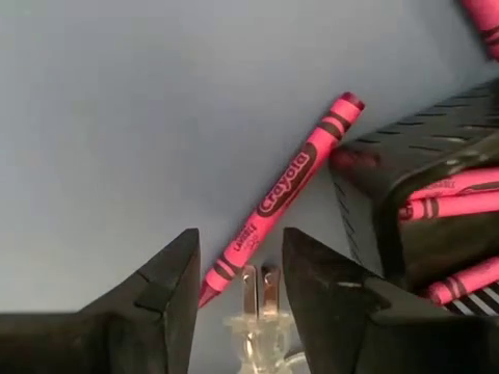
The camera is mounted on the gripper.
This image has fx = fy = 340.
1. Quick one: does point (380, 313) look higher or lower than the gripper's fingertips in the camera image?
lower
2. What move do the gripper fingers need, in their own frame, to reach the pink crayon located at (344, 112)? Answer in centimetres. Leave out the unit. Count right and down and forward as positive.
(3.1, -4.0, 1.3)
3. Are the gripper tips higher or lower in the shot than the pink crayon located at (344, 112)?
lower
